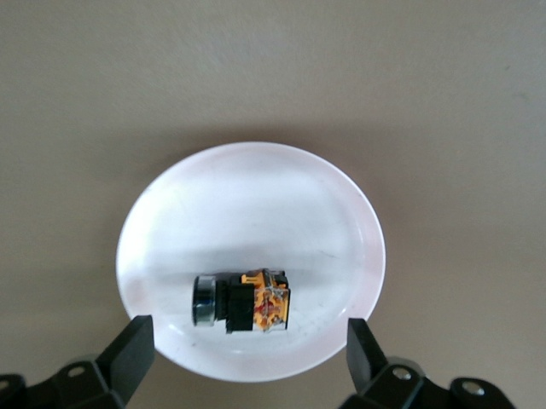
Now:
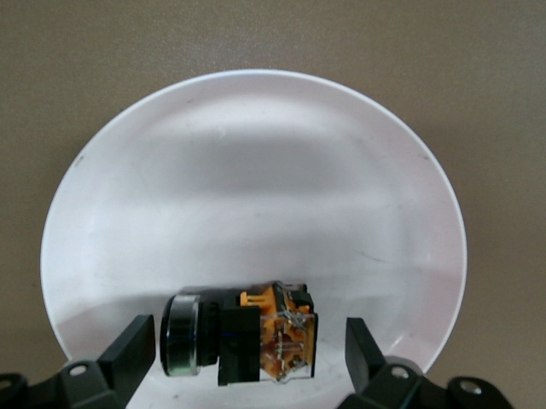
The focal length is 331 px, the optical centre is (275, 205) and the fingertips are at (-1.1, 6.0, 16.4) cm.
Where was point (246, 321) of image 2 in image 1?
[245, 293]
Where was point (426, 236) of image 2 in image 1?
[362, 243]
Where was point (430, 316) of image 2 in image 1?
[364, 294]
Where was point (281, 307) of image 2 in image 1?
[267, 284]
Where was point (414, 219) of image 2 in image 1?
[354, 231]
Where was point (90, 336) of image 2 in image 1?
[139, 297]
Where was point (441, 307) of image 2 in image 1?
[370, 288]
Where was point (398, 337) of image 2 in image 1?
[344, 308]
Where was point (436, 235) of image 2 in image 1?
[368, 243]
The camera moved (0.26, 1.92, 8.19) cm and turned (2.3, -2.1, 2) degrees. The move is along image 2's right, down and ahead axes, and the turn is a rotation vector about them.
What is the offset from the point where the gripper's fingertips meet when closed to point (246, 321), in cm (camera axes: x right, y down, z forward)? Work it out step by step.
In image 1: (245, 293)
Lens distortion: small
With the camera's turn undone = (245, 293) rotated by (-2.3, 2.1, -2) degrees = (260, 308)
Parallax in x = 260 - 246 = 14 px
Pixels from centre = 260 - 275 = -15 px
Depth = (focal length * move right - pixels from centre * move ahead) / parallax = (331 * 0.26 - (-15) * 8.19) / 14 = (86.06 - (-122.85)) / 14 = 208.91 / 14 = 14.9 cm
Right of the camera = (x - centre x) * depth / focal length = (246 - 275) * 14.9 / 331 = -1.3 cm
Down from the camera = (y - centre y) * depth / focal length = (321 - 205) * 14.9 / 331 = 5.2 cm
From the fingertips = (right, down, depth) - fingertips = (-1.3, 5.2, 14.9) - (-1.1, 6.0, 16.4) = (-0.2, -0.8, -1.5) cm
Between the fingers? yes
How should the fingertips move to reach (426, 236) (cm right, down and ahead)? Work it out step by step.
In image 1: (362, 243)
Lens distortion: small
With the camera's turn undone = (362, 243) rotated by (-2.3, 2.1, -2) degrees = (377, 254)
Parallax in x = 377 - 426 = -49 px
Pixels from centre = 377 - 275 = 102 px
Depth = (focal length * move right - pixels from centre * move ahead) / parallax = (331 * 0.26 - 102 * 8.19) / (-49) = (86.06 - 835.38) / (-49) = -749.32 / (-49) = 15.3 cm
Right of the camera = (x - centre x) * depth / focal length = (426 - 275) * 15.3 / 331 = 7.0 cm
Down from the camera = (y - centre y) * depth / focal length = (236 - 205) * 15.3 / 331 = 1.4 cm
From the fingertips = (right, down, depth) - fingertips = (7.0, 1.4, 15.3) - (-1.1, 6.0, 16.4) = (8.1, -4.6, -1.1) cm
Between the fingers? no
